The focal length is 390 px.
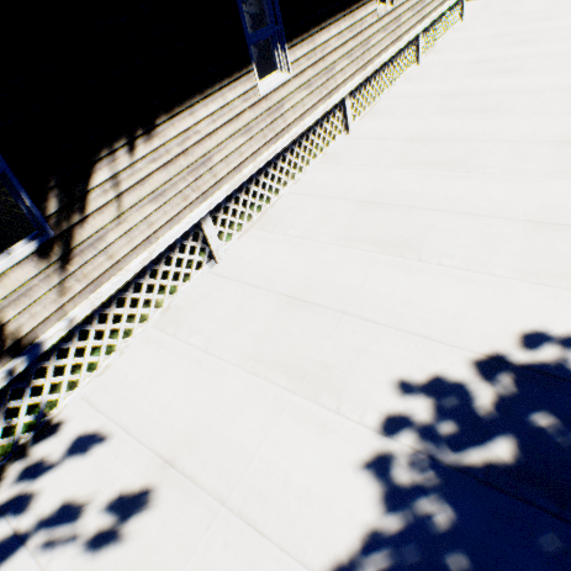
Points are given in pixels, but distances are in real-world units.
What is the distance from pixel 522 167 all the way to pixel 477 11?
13026 mm

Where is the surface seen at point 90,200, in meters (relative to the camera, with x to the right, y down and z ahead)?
(-2.26, -0.99, 4.36)

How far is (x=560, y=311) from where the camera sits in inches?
177

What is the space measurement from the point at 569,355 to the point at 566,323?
1.40 ft

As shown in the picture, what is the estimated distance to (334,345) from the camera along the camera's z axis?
4778 millimetres

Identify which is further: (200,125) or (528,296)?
(200,125)

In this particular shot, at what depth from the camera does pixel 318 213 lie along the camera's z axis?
273 inches

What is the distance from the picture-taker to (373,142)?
860cm

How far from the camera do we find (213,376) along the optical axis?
4.81 metres

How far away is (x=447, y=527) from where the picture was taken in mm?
3308

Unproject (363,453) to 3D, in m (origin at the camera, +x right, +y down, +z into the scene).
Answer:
(0.70, 1.52, 3.83)

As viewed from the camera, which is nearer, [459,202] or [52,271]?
[52,271]

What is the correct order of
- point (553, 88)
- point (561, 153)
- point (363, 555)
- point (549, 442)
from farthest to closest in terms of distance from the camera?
point (553, 88) → point (561, 153) → point (549, 442) → point (363, 555)

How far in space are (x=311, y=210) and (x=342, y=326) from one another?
111 inches

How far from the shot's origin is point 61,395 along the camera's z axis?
4.79m

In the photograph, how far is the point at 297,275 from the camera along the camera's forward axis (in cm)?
584

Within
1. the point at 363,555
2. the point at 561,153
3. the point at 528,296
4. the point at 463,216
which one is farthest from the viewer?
the point at 561,153

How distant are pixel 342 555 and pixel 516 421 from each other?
1906 millimetres

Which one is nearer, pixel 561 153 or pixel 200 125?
pixel 200 125

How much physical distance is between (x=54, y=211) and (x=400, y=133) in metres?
7.25

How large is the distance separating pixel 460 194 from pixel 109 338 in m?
5.92

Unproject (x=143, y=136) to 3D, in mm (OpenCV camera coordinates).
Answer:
(-1791, -1887, 4710)

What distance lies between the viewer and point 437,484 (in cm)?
353
